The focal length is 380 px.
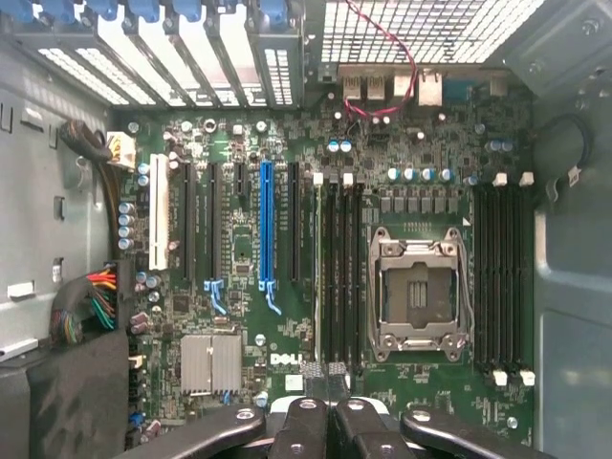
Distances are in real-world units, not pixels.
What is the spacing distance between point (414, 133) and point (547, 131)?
9.5 centimetres

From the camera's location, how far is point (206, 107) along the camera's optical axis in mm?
293

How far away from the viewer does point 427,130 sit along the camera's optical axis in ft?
0.972

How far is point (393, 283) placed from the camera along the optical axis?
291mm

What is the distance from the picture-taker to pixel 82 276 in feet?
0.794

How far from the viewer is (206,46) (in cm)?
20.2

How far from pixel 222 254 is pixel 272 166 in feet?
0.257

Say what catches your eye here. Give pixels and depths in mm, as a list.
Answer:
- CPU socket (418, 296): 291 mm

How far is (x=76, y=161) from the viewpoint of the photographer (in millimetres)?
246

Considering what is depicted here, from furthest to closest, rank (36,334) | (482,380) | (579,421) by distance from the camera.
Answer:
1. (482,380)
2. (579,421)
3. (36,334)

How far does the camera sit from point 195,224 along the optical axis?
0.293 metres

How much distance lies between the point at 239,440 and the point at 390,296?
0.218m

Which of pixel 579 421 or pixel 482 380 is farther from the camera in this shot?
pixel 482 380

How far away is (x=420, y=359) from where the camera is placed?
0.293 metres

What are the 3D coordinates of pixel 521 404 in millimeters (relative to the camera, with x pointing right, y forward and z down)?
(170, 293, 135)

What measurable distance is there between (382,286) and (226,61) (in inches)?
7.50

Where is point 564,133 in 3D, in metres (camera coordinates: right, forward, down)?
(0.181, 0.260, -0.070)

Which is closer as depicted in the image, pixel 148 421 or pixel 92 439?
pixel 92 439
